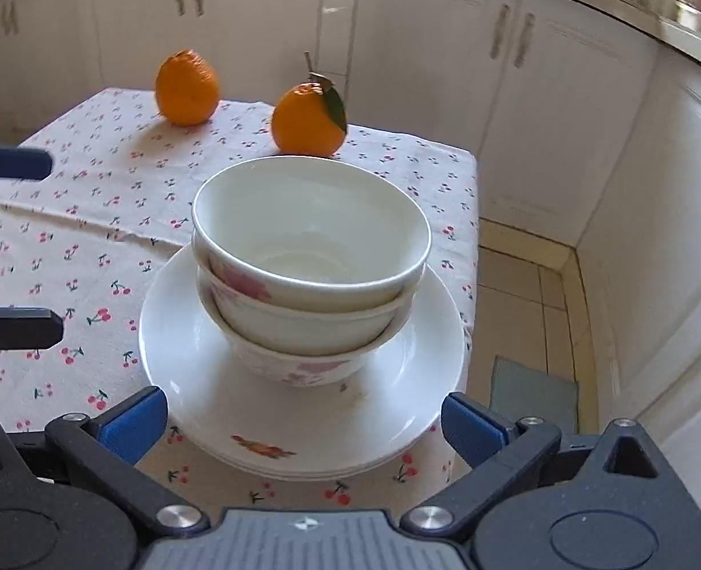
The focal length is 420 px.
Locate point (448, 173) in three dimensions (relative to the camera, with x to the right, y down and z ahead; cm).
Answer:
(11.2, -12.5, 46.3)

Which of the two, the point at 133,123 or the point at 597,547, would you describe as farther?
the point at 133,123

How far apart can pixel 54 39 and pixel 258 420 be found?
156.9 cm

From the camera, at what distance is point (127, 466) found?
68 millimetres

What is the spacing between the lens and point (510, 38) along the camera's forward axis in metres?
0.833

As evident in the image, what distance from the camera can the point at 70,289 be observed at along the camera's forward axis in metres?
0.273

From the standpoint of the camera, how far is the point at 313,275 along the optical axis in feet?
0.761

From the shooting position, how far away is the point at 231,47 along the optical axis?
100.8 cm

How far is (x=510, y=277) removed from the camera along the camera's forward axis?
1.190 metres

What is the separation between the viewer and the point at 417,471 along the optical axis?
221mm

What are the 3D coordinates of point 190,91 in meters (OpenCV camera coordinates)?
(-0.177, -0.223, 0.428)

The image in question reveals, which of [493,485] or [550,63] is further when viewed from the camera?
[550,63]

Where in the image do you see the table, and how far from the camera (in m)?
(33, 221), 0.319 m

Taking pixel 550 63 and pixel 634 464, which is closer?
pixel 634 464

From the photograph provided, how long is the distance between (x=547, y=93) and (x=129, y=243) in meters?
0.992

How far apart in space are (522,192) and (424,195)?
2.666ft

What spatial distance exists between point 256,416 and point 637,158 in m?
1.059

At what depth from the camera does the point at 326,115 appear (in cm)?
39.2
